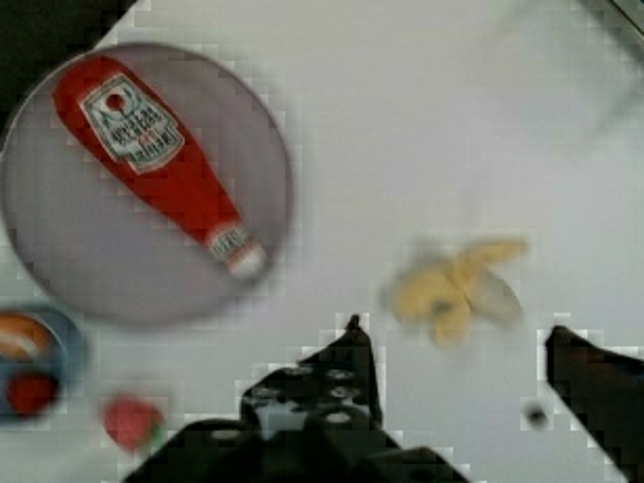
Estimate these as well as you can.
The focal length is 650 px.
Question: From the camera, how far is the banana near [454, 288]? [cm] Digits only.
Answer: 57.3

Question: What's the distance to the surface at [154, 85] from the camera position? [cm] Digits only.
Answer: 56.4

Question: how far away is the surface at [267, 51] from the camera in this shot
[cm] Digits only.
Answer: 57.3

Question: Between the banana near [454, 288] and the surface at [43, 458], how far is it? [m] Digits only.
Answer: 0.395

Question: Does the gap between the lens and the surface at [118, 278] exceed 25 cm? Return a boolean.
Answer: True

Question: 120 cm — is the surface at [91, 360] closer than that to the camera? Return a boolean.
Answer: True

